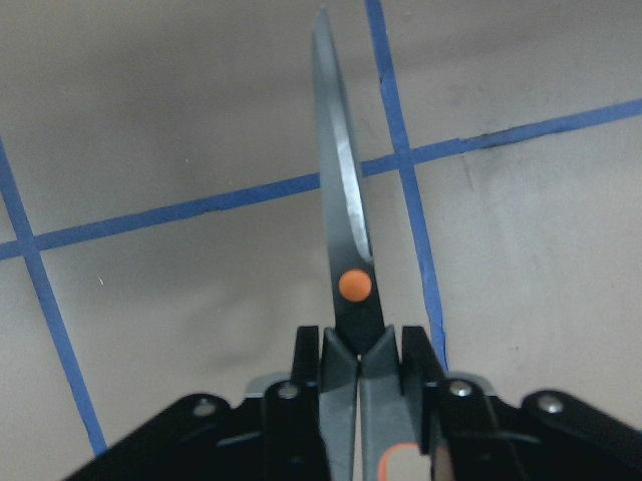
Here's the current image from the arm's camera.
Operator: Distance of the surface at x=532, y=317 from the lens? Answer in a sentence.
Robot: The depth of the surface at x=532, y=317 is 0.322 m.
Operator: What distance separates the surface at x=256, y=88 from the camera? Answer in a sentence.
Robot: The surface at x=256, y=88 has a depth from the camera of 0.282 m.
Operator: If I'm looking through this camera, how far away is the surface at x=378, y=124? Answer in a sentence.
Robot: Looking through the camera, the surface at x=378, y=124 is about 0.292 m away.
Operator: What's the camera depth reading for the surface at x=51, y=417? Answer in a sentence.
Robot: From the lens, the surface at x=51, y=417 is about 0.303 m away.
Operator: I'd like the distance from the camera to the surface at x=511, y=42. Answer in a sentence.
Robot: From where the picture was taken, the surface at x=511, y=42 is about 0.291 m away.
